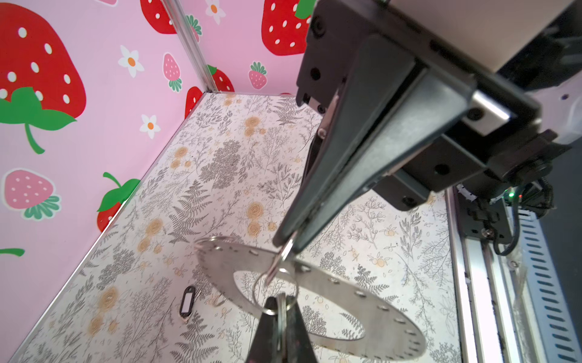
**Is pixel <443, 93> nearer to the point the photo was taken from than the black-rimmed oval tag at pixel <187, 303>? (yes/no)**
Yes.

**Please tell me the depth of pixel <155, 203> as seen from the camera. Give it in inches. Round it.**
20 inches or so.

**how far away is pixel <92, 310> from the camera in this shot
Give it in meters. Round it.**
Approximately 0.39 meters.

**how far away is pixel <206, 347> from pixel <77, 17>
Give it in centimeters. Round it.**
Looks like 64 centimeters.

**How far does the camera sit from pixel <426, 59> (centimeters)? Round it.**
Around 7 centimeters.

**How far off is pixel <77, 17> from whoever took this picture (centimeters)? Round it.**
41 centimeters.

